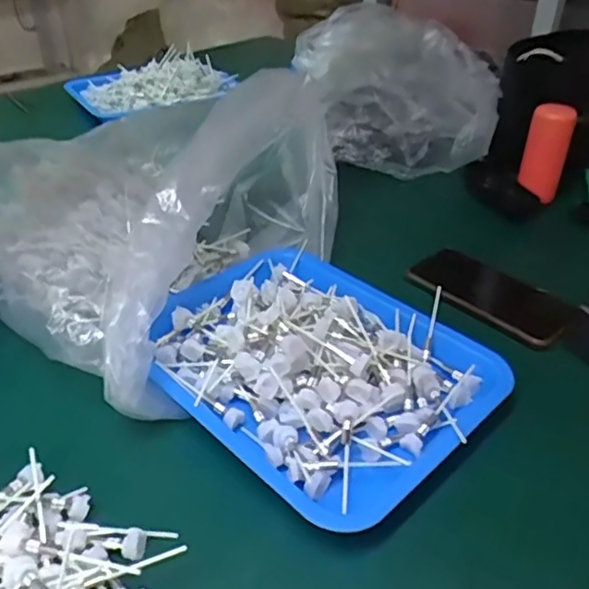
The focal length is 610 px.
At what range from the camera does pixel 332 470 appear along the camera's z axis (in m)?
0.422

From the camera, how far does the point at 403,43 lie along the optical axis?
82.2cm

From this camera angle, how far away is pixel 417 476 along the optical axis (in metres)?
0.416

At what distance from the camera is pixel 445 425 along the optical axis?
1.523 ft

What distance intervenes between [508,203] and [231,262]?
393 millimetres

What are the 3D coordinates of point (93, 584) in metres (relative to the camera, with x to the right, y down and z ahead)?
(-0.117, 0.169, 0.353)

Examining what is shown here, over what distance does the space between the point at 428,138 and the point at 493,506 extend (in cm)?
56.2

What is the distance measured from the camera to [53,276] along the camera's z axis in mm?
591

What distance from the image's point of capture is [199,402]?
0.450m

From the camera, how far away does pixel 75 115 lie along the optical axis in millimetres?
1062

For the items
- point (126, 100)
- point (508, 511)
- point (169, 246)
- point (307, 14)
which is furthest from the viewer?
point (307, 14)

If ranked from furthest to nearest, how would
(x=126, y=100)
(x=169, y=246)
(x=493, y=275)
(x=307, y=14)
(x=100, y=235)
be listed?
(x=307, y=14) > (x=126, y=100) > (x=493, y=275) > (x=100, y=235) > (x=169, y=246)

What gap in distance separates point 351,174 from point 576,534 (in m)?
0.598

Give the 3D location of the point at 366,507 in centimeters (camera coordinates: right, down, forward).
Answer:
(4.6, 13.7, 39.2)

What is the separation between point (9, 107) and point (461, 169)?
83.2 cm

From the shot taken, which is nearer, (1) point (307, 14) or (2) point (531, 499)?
(2) point (531, 499)

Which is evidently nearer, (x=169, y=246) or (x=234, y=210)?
(x=169, y=246)

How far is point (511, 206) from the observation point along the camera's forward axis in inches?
31.30

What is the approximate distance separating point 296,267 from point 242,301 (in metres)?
0.135

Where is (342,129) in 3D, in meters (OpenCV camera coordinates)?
(0.071, -0.240, 0.885)

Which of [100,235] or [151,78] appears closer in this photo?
[100,235]

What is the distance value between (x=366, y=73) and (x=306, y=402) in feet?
1.752

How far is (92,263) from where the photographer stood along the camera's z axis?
581 millimetres
